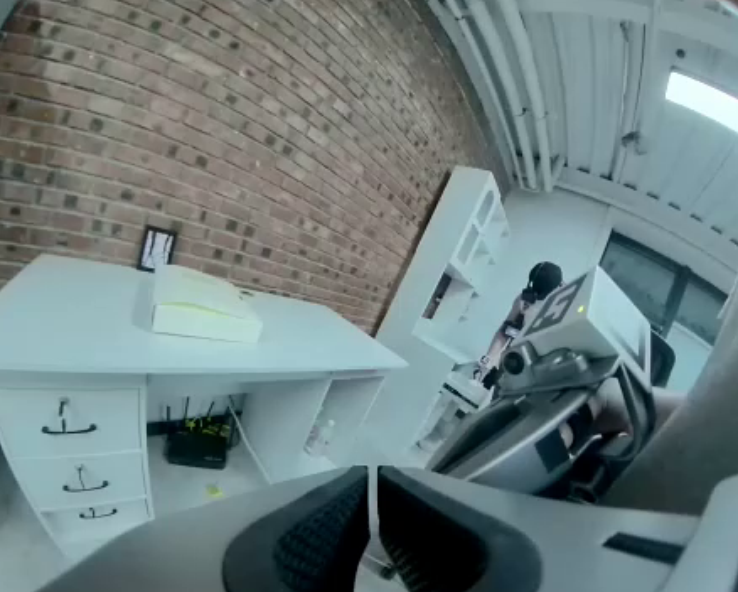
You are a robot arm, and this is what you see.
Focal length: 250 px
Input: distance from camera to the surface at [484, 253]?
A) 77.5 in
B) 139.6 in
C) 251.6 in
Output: A
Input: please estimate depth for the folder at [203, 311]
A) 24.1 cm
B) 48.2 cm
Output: B
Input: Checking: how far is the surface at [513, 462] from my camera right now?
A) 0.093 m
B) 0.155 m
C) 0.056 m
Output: A
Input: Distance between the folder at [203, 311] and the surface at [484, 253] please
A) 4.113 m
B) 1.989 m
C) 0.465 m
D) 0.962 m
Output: B
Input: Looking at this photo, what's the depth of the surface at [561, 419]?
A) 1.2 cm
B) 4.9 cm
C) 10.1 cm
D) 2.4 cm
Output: C
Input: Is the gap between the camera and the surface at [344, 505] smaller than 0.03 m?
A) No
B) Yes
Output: A
